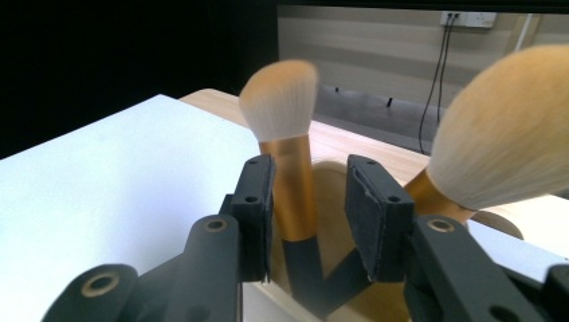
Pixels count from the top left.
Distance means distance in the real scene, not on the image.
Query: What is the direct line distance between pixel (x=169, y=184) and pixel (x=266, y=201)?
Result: Approx. 11.0 inches
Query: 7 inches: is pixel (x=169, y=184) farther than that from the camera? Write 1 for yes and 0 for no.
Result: 1
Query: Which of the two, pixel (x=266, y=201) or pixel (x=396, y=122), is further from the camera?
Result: Pixel (x=396, y=122)
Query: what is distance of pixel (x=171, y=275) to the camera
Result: Approx. 2.4 inches
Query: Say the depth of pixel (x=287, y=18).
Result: Approx. 60.6 inches
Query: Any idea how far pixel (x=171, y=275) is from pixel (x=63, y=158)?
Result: Approx. 17.1 inches
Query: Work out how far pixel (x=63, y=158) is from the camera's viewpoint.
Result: Approx. 15.5 inches
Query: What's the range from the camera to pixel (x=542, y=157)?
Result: Approx. 3.0 inches
